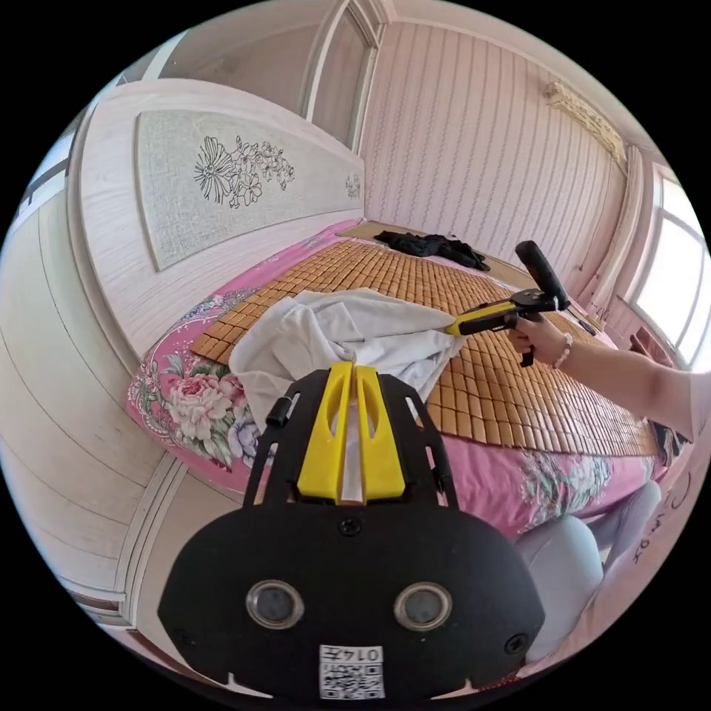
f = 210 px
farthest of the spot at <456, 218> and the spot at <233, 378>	the spot at <456, 218>
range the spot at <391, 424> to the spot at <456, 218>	2.26 m
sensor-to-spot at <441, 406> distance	0.30 m
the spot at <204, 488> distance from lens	0.58 m
